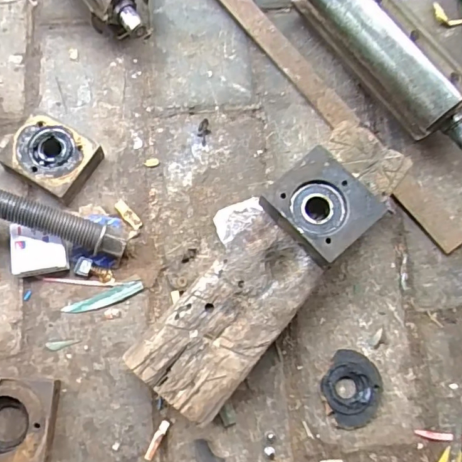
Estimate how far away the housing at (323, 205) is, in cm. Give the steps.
Edge pixels: (288, 170), (359, 239)
True span ~ 8.2 cm
Span in pixels = sqrt((359 - 288)**2 + (239 - 170)**2) = 99 px
Focal length ~ 460 px
Distance from the camera = focal length * true span / span in pixels = 460 * 8.2 / 99 = 38.1 cm
